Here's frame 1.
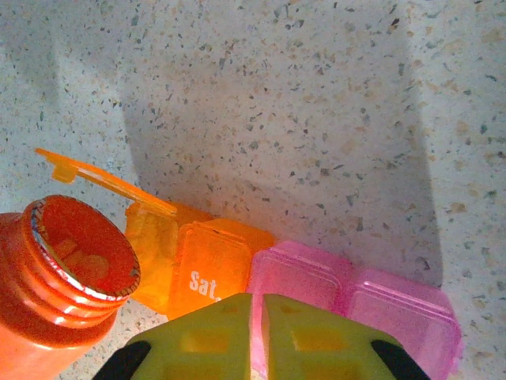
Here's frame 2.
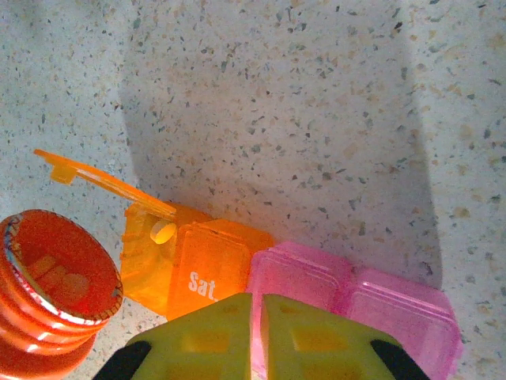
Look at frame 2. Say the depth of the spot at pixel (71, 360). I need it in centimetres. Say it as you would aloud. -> Nine centimetres.
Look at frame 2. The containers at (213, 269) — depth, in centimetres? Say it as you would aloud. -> Ten centimetres.
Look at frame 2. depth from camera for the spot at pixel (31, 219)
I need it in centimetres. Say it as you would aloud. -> Nine centimetres.
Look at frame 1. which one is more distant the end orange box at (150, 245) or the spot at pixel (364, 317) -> The end orange box at (150, 245).
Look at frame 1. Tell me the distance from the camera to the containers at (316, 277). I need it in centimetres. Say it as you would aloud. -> Nine centimetres.
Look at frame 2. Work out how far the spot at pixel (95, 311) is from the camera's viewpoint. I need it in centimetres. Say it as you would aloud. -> Nine centimetres.
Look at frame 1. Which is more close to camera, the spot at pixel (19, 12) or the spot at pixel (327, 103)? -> The spot at pixel (327, 103).
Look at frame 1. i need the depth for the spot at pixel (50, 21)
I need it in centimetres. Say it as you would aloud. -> Seventeen centimetres.
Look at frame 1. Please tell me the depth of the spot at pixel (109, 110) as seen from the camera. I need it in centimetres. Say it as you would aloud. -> Fifteen centimetres.
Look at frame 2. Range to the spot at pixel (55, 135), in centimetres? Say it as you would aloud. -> Eighteen centimetres.
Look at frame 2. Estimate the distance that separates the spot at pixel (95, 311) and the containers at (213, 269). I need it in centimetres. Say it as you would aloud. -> Four centimetres.
